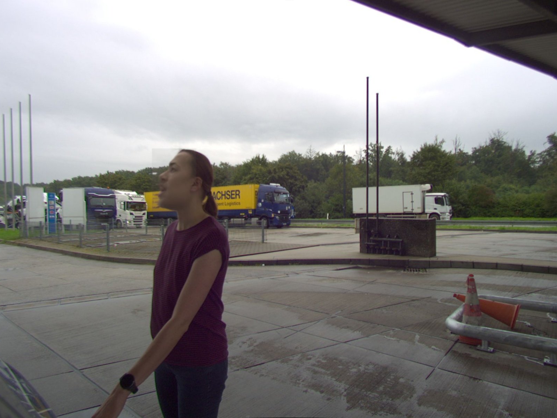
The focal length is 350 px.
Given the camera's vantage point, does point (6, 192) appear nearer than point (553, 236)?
No

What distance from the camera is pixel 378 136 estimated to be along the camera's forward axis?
10087 millimetres

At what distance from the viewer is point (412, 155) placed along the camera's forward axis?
1754 inches

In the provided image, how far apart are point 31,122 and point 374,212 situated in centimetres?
3138

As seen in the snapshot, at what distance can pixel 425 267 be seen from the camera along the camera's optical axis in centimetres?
886

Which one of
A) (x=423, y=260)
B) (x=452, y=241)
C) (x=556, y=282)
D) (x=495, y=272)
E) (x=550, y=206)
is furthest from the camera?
(x=550, y=206)

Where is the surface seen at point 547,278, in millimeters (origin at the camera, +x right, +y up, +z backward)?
(5513, -1395, -6939)

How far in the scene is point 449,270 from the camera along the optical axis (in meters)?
8.41

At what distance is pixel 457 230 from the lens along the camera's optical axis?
23.9 meters

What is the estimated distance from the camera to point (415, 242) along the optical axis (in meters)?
9.60

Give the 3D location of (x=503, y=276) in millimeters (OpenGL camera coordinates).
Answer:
(4968, -1436, -7493)

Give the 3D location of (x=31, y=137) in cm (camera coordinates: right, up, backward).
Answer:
(-1796, 506, -2595)

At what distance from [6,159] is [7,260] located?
24.2 metres

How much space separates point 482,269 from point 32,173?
95.6ft

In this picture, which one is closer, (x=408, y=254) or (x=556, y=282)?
(x=556, y=282)

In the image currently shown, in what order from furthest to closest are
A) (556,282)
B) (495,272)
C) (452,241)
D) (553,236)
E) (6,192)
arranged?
(6,192) → (553,236) → (452,241) → (495,272) → (556,282)

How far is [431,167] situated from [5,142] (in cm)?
4366

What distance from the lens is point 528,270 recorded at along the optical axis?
7.84 metres

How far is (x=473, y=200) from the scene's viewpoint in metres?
40.3

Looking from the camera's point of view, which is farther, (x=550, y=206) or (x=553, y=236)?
(x=550, y=206)

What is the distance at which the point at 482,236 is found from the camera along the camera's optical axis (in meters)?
18.8

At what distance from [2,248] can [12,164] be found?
15599 millimetres

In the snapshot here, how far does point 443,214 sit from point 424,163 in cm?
1076
